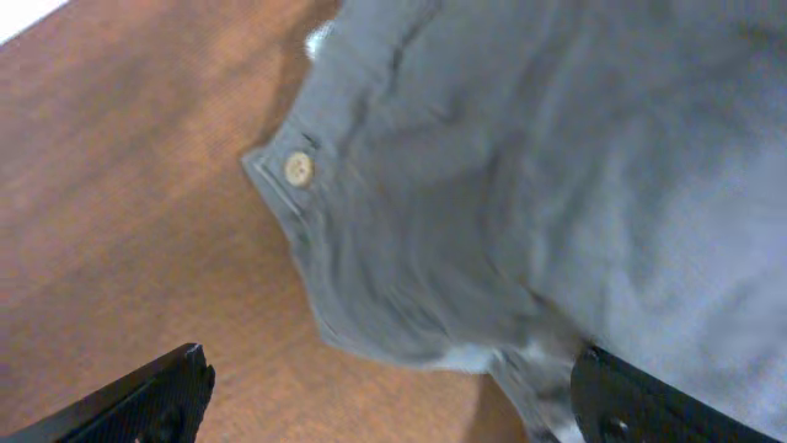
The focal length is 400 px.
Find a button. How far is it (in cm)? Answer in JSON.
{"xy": [296, 167], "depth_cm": 19.3}
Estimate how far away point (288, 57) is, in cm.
22.7
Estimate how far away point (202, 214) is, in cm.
21.7
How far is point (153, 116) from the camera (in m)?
0.230
